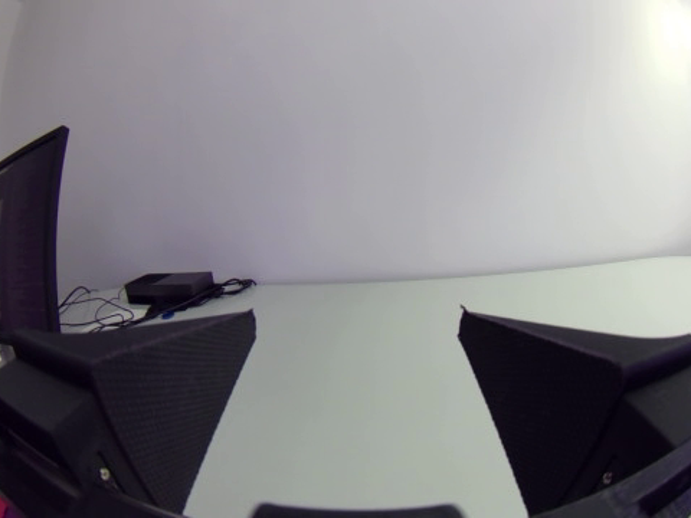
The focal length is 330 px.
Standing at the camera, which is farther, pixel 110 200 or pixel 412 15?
pixel 110 200

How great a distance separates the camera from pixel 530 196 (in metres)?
0.677

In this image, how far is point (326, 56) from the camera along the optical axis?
65.9cm

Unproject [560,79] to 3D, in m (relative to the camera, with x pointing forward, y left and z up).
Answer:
(0.582, -0.528, 0.428)

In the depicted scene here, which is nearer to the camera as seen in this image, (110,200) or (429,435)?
(429,435)

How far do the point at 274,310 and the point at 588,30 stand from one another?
1.065 metres

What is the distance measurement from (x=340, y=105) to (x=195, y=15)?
530 millimetres

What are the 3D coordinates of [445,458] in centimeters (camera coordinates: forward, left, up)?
(25.5, -9.1, -18.8)

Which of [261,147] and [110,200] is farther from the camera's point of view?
[110,200]

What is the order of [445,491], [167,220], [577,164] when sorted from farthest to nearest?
[167,220], [577,164], [445,491]

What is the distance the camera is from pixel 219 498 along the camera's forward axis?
0.719 ft

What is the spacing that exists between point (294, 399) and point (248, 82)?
710mm

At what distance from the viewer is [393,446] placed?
282 mm

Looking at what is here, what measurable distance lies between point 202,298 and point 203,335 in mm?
731

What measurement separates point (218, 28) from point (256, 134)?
34.0 centimetres

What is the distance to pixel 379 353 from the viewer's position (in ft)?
1.538

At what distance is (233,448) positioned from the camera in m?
0.289

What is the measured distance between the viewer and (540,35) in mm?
557

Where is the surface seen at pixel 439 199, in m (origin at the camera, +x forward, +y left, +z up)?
(0.718, -0.216, 0.135)

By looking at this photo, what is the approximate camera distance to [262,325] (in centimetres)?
60.0

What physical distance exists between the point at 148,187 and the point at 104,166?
22.9cm

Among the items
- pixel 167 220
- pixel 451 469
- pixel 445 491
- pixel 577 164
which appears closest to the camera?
pixel 445 491

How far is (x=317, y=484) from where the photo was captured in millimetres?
243
